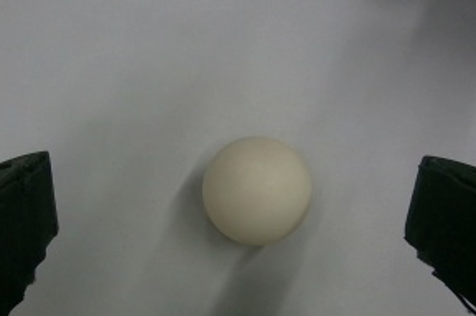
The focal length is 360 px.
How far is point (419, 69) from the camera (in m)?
0.19
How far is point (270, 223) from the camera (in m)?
0.12
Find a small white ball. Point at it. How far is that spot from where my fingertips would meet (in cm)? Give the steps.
Where the fingertips would meet: at (228, 176), depth: about 11.4 cm
Small white ball: at (256, 191), depth: about 11.9 cm
Forward = object depth - fingertip depth = 11.9 - 11.4 = 0.5 cm
Right of the fingertips: about 1.0 cm
Down from the fingertips: about 0.5 cm
Total distance = sqrt(forward^2 + right^2 + down^2) = sqrt(0.5^2 + 1.0^2 + 0.5^2) = 1.2 cm
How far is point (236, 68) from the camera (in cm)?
18.4
